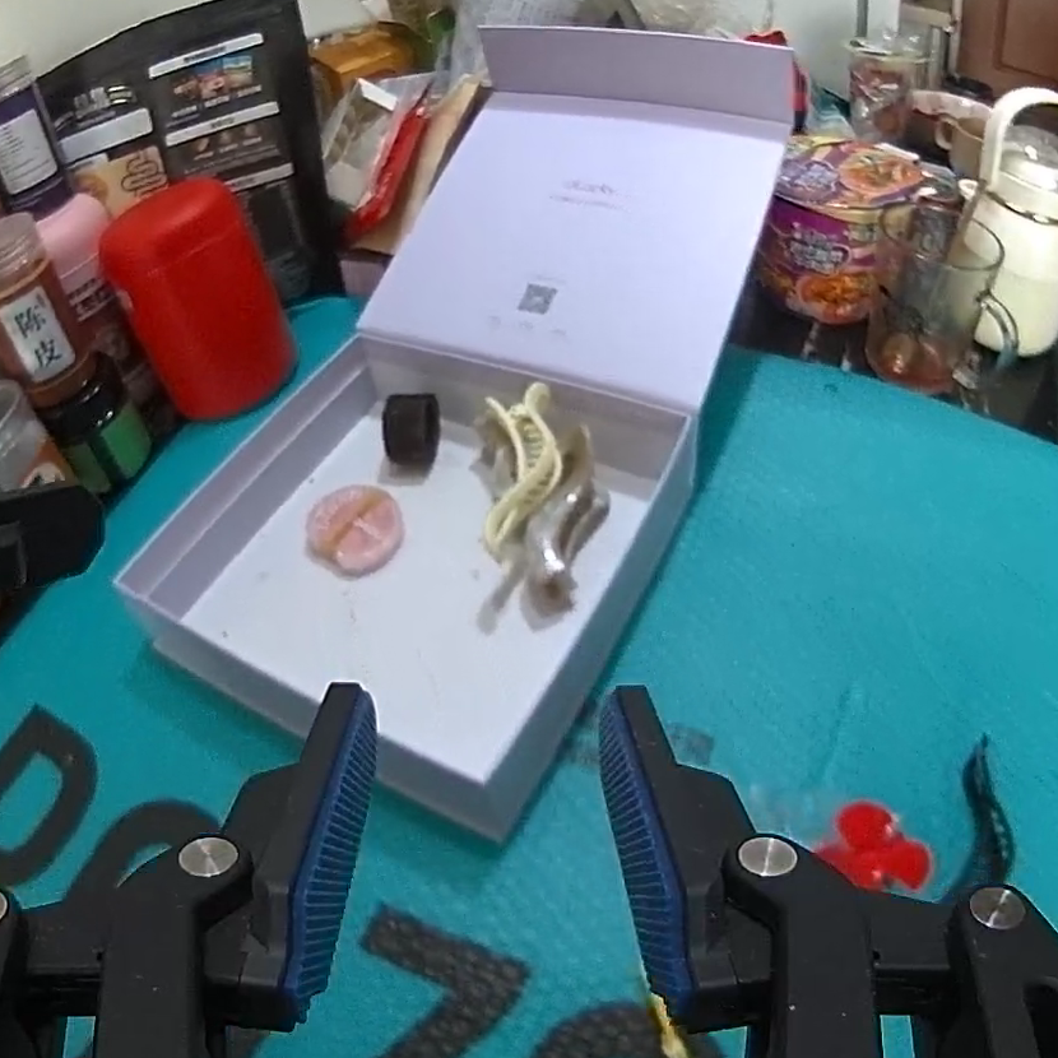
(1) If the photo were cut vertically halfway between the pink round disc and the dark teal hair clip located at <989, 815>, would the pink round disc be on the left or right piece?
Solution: Left.
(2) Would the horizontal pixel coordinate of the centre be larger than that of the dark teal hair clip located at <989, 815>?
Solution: No.
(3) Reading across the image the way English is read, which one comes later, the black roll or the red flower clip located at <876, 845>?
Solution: The red flower clip.
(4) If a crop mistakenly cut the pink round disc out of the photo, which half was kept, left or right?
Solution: Right.
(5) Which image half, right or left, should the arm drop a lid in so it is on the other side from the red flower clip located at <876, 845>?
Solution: Left.
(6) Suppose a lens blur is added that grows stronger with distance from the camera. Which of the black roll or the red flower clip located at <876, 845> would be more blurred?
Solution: The black roll.
